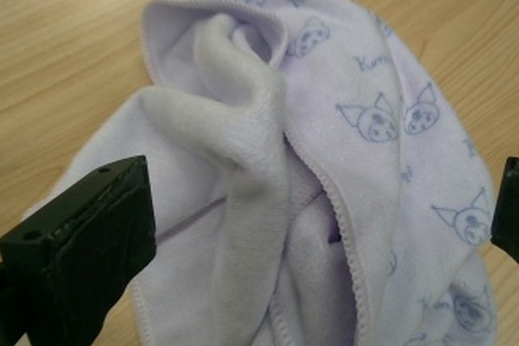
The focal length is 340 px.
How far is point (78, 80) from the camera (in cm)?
21.2
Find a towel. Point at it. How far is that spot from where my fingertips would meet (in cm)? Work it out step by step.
Where the fingertips would meet: pixel (318, 181), depth ≈ 11.2 cm
Towel: pixel (321, 180), depth ≈ 12.7 cm
Forward = object depth − fingertip depth = 12.7 − 11.2 = 1.5 cm
Right of the fingertips ≈ 0.2 cm
Down from the fingertips ≈ 0.0 cm
Distance = √(forward² + right² + down²) = √(1.5² + 0.2² + 0.0²) = 1.5 cm
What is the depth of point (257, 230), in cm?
12.7
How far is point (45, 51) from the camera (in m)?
0.214
